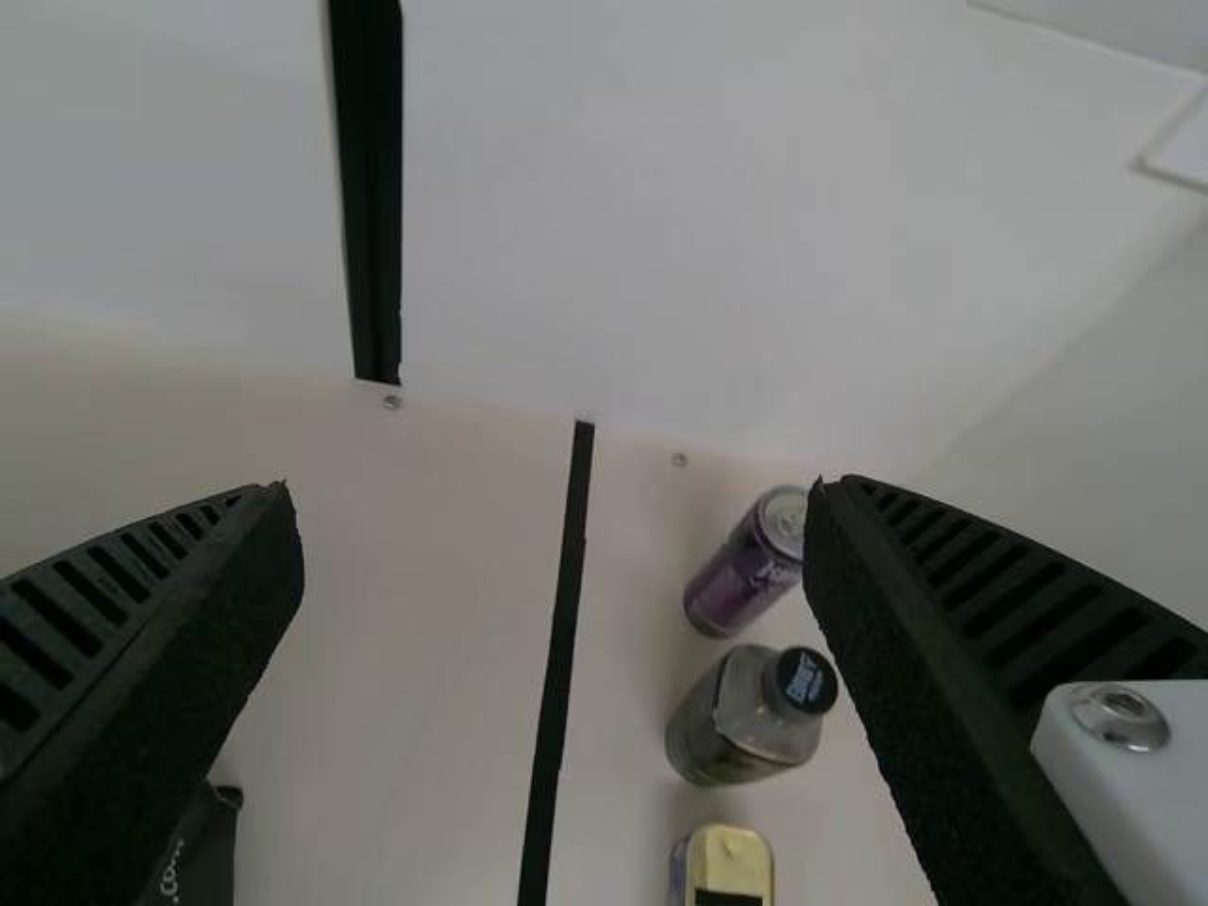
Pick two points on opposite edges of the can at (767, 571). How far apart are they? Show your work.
Physical size ≈ 5.4 cm
Opposite edges: (727, 538), (790, 590)
Apparent size = √((790 − 727)² + (590 − 538)²) = 82 px
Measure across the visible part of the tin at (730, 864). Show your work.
Physical size ≈ 6.6 cm
Opposite edges: (669, 864), (772, 864)
Apparent size = 772 − 669 = 103 px
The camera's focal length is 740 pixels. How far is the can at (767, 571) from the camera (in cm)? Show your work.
Depth = focal length × physical size ÷ apparent size = 740 × 5.4 ÷ 82 = 48.7 cm
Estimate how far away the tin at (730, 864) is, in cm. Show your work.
Depth = focal length × physical size ÷ apparent size = 740 × 6.6 ÷ 103 = 47.4 cm
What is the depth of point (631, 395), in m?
0.635
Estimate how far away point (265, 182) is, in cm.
47.8
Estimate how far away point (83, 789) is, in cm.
6.4
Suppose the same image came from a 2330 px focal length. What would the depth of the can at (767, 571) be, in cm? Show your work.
Depth = focal length × physical size ÷ apparent size = 2330 × 5.4 ÷ 82 = 153.4 cm
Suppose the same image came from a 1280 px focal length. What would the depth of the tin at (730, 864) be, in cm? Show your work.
Depth = focal length × physical size ÷ apparent size = 1280 × 6.6 ÷ 103 = 82.0 cm
